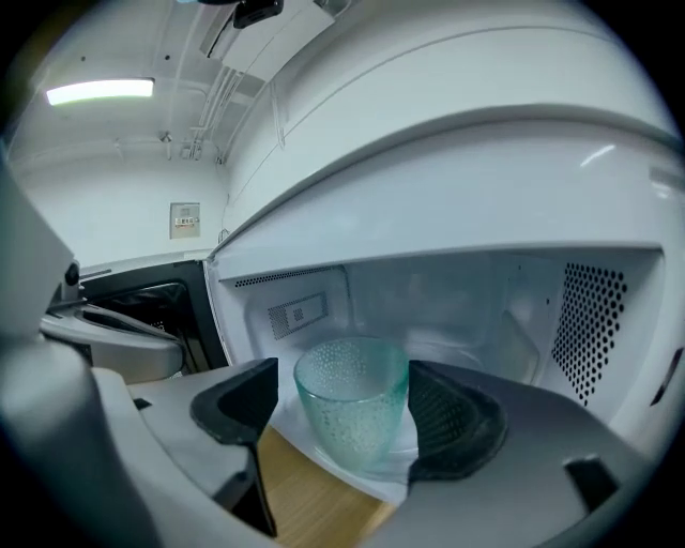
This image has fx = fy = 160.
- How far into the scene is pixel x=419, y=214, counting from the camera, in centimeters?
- 3.5 cm
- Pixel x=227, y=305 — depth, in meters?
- 0.161 m
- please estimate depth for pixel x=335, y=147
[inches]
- 30.9 in
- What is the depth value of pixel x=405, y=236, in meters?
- 0.038 m
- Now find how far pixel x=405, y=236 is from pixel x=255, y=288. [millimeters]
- 205 mm
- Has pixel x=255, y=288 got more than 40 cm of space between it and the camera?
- no
